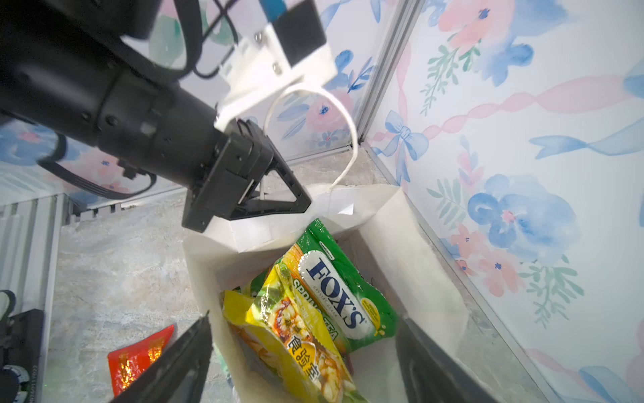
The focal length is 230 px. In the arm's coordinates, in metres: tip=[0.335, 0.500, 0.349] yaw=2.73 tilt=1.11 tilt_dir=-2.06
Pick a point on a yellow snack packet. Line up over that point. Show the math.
Yellow snack packet: pixel (278, 323)
Where the gripper would land: (281, 354)
Gap right in the image: about -0.004 m
Gap up in the image: about 0.019 m
Image right, in the arm's axes = (cos(yaw), sin(yaw)) = (cos(2.73), sin(2.73)) = (-0.916, 0.400)
Image up, in the arm's axes = (-sin(yaw), cos(yaw)) = (-0.400, -0.916)
Move = gap right * image right + gap up * image up = -0.004 * (-0.916, 0.400) + 0.019 * (-0.400, -0.916) = (-0.004, -0.019) m
Goal = tip + move = (0.335, 0.500) + (-0.004, -0.019) = (0.331, 0.481) m
Distance to move = sqrt((-0.004)^2 + (-0.019)^2) = 0.019 m
Already lined up (within 0.02 m)? 0.019 < 0.02, so yes
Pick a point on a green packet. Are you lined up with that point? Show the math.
Green packet: pixel (359, 315)
Where the gripper would land: (281, 354)
Gap right in the image: about 0.082 m
Gap up in the image: about 0.035 m
Image right, in the arm's axes = (cos(yaw), sin(yaw)) = (cos(2.73), sin(2.73)) = (-0.916, 0.400)
Image up, in the arm's axes = (-sin(yaw), cos(yaw)) = (-0.400, -0.916)
Move = gap right * image right + gap up * image up = 0.082 * (-0.916, 0.400) + 0.035 * (-0.400, -0.916) = (-0.089, 0.001) m
Goal = tip + move = (0.335, 0.500) + (-0.089, 0.001) = (0.246, 0.501) m
Distance to move = sqrt((-0.089)^2 + 0.001^2) = 0.089 m
Lined up (within 0.02 m)? 0.089 >= 0.02, so no
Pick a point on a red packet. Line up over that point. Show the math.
Red packet: pixel (130, 360)
Where the gripper would land: (281, 354)
Gap right in the image: about -0.197 m
Gap up in the image: about 0.008 m (measured in the arm's xy plane; from this camera angle, the point appears below the landing spot)
Image right, in the arm's axes = (cos(yaw), sin(yaw)) = (cos(2.73), sin(2.73)) = (-0.916, 0.400)
Image up, in the arm's axes = (-sin(yaw), cos(yaw)) = (-0.400, -0.916)
Move = gap right * image right + gap up * image up = -0.197 * (-0.916, 0.400) + 0.008 * (-0.400, -0.916) = (0.177, -0.086) m
Goal = tip + move = (0.335, 0.500) + (0.177, -0.086) = (0.512, 0.414) m
Distance to move = sqrt(0.177^2 + (-0.086)^2) = 0.197 m
Already lined up (within 0.02 m)? 0.197 >= 0.02, so no
